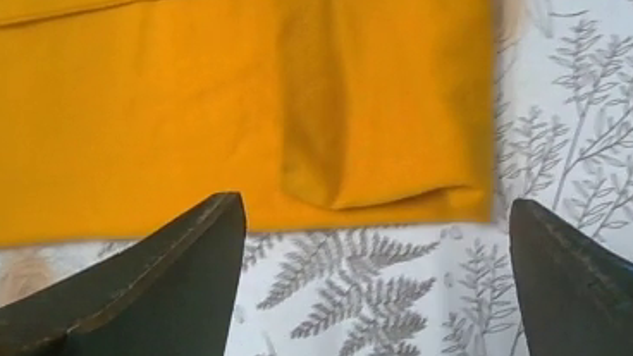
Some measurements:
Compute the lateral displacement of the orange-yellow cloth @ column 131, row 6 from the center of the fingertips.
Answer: left 10.8cm
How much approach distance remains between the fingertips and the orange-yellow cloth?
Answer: approx. 14.8cm
